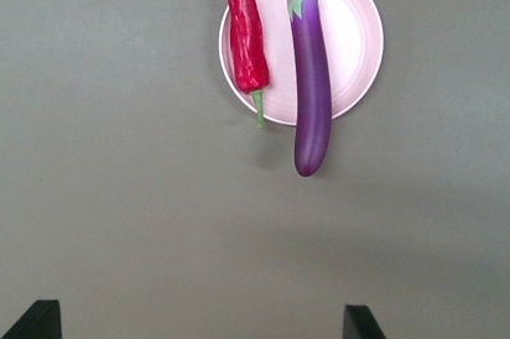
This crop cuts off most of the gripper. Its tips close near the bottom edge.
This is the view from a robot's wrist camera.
horizontal and vertical fingertip correction for the purple eggplant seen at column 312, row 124 - Right by 0.101 m / up by 0.059 m.
pre-approach TCP alignment for the red chili pepper - Right by 0.032 m / up by 0.114 m.
forward TCP travel left to the purple eggplant - 0.393 m.
the red chili pepper along-axis distance ahead of gripper - 0.413 m.
